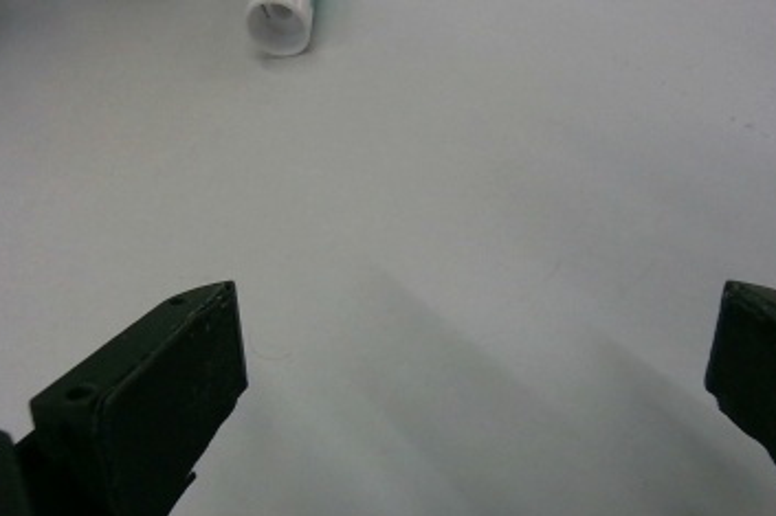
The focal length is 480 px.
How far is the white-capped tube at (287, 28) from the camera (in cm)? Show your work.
Actual size ≈ 2.4 cm
Edge pixels: (249, 28), (311, 28)
Size in pixels = 311 − 249 = 62 px
Depth = focal length × actual size ÷ size in pixels = 480 × 2.4 ÷ 62 = 18.6 cm
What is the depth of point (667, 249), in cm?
13.3
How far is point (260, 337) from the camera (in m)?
0.136
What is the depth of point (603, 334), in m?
0.124
